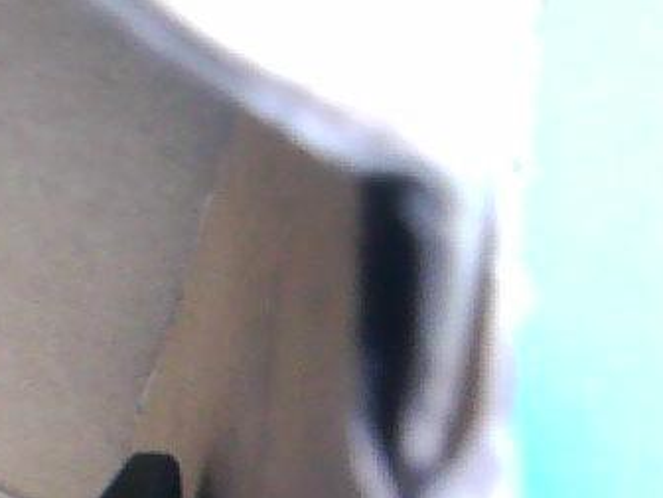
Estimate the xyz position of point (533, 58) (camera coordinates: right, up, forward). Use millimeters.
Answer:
(49, 47, 246)

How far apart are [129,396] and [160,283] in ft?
0.10

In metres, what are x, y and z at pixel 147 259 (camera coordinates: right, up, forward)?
(-0.046, -0.003, 0.239)

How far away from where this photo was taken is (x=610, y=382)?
242mm

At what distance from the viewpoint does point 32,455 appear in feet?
0.78

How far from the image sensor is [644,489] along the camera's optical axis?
0.785 ft

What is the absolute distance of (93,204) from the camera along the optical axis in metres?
0.24

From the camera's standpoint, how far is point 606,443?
24.0 cm

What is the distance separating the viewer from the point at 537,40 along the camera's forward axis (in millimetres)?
246

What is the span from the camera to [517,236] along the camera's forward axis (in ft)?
0.80

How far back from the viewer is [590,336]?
0.24 meters

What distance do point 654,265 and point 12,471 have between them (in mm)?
165

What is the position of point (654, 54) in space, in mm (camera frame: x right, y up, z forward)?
(79, 48, 248)

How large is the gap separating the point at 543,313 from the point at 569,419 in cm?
2.6

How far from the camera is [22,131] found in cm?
24.4
